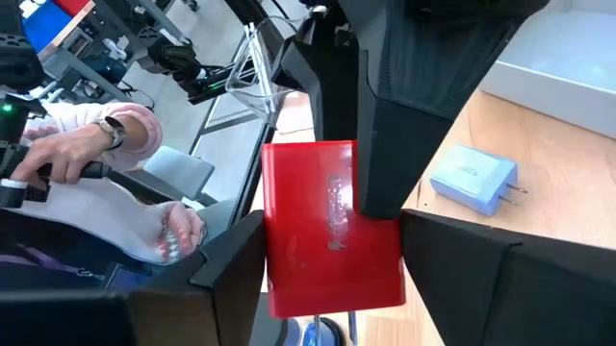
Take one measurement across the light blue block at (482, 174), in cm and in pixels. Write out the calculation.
Real span ≈ 5.0 cm
Edge pixels: (467, 207), (492, 154)
Span in the image = sqrt((492 - 467)^2 + (207 - 154)^2) = 59 px
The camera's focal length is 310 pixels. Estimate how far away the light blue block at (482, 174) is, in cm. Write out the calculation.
Depth = focal length * real span / span in the image = 310 * 5.0 / 59 = 26.3 cm
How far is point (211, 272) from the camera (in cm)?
6.4
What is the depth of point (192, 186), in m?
0.702
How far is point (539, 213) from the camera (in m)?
0.250
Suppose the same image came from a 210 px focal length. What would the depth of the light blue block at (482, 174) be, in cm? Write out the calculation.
Depth = focal length * real span / span in the image = 210 * 5.0 / 59 = 17.8 cm
